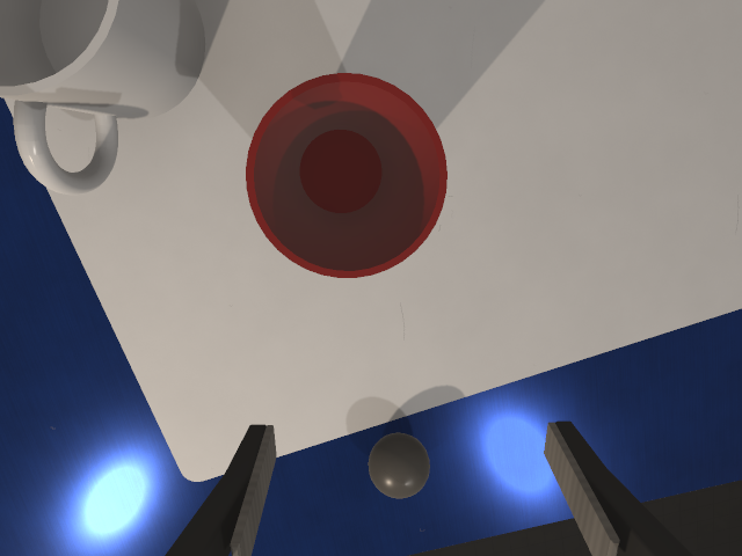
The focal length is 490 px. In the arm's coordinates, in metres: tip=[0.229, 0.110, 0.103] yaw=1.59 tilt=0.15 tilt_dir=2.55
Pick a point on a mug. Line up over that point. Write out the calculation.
Mug: pixel (104, 80)
Going straight down, the gripper lands at: (364, 282)
Error right in the picture ≈ -0.103 m
Error up in the picture ≈ 0.105 m
Picture right, in the arm's axes = (cos(yaw), sin(yaw)) = (cos(1.59), sin(1.59)) = (-0.019, 1.000)
Picture up, in the arm's axes = (-sin(yaw), cos(yaw)) = (-1.000, -0.019)
Move = error right × picture right + error up × picture up = -0.103 × (-0.019, 1.000) + 0.105 × (-1.000, -0.019) = (-0.103, -0.105) m
Target = tip + move = (0.229, 0.110) + (-0.103, -0.105) = (0.126, 0.005) m
Length of the move = √((-0.103)² + (-0.105)²) = 0.147 m
Lined up before the move (within 0.02 m)? 0.147 ≥ 0.02, so no
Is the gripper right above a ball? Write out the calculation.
Ball: pixel (399, 466)
Going straight down, the gripper lands at: (364, 282)
Error right in the picture ≈ 0.017 m
Error up in the picture ≈ -0.107 m
Picture right, in the arm's axes = (cos(yaw), sin(yaw)) = (cos(1.59), sin(1.59)) = (-0.019, 1.000)
Picture up, in the arm's axes = (-sin(yaw), cos(yaw)) = (-1.000, -0.019)
Move = error right × picture right + error up × picture up = 0.017 × (-0.019, 1.000) + (-0.107) × (-1.000, -0.019) = (0.107, 0.019) m
Target = tip + move = (0.229, 0.110) + (0.107, 0.019) = (0.336, 0.129) m
Length of the move = √(0.107² + 0.019²) = 0.109 m
Lined up (within 0.02 m)? 0.109 ≥ 0.02, so no
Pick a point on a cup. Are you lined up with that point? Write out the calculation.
Cup: pixel (346, 175)
Going straight down, the gripper lands at: (364, 282)
Error right in the picture ≈ -0.011 m
Error up in the picture ≈ 0.066 m
Picture right, in the arm's axes = (cos(yaw), sin(yaw)) = (cos(1.59), sin(1.59)) = (-0.019, 1.000)
Picture up, in the arm's axes = (-sin(yaw), cos(yaw)) = (-1.000, -0.019)
Move = error right × picture right + error up × picture up = -0.011 × (-0.019, 1.000) + 0.066 × (-1.000, -0.019) = (-0.066, -0.012) m
Target = tip + move = (0.229, 0.110) + (-0.066, -0.012) = (0.163, 0.098) m
Length of the move = √((-0.066)² + (-0.012)²) = 0.067 m
Lined up (within 0.02 m)? 0.067 ≥ 0.02, so no
